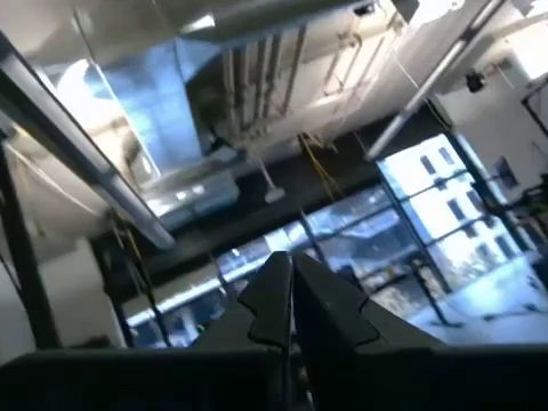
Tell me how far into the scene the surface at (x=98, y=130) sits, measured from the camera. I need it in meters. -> 2.893 meters
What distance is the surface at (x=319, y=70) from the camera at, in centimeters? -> 333.6 centimeters
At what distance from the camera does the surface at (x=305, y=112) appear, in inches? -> 154.8 inches
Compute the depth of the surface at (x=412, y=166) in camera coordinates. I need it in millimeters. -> 4401 millimeters
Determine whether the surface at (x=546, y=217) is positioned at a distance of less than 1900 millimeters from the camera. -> no
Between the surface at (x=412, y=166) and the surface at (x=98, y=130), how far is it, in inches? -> 132.9 inches
